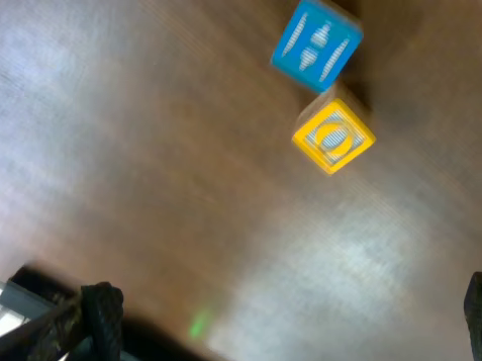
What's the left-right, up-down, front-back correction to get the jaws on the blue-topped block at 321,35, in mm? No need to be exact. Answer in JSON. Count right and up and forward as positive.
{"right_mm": 17, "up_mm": 67, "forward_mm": 83}
